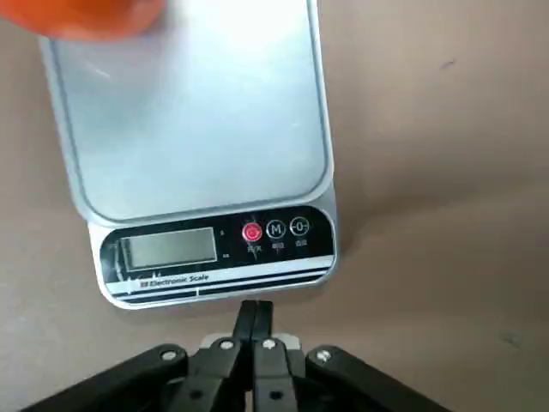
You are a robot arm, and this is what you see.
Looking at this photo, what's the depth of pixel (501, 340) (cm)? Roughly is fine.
25 centimeters
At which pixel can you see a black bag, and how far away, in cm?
not in view
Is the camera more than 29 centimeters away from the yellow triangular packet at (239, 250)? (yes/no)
not in this picture
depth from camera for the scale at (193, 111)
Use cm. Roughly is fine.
18 centimeters
